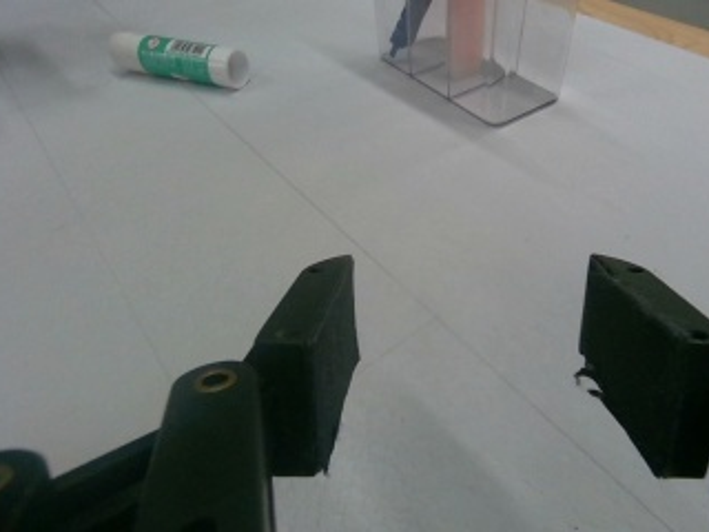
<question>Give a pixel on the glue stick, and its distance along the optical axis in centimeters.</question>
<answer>[180, 58], 31.2 cm</answer>
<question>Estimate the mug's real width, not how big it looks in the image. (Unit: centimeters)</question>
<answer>I can't see the mug here.</answer>
